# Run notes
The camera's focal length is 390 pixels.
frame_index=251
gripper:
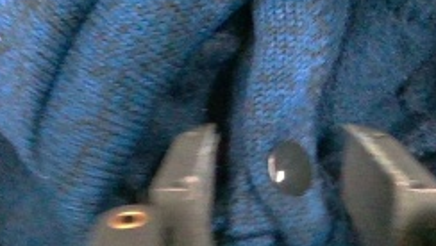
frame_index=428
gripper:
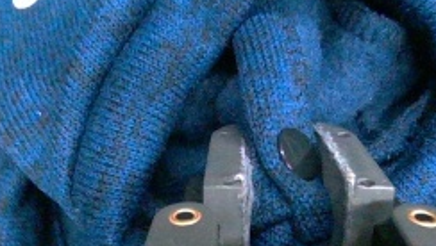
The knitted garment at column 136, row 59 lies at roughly 9 centimeters from the camera.
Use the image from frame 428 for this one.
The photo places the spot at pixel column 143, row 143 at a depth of 9 centimeters.
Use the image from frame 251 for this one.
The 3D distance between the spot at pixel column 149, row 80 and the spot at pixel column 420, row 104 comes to 7 centimeters.
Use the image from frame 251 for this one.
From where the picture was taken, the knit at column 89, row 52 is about 10 centimeters away.
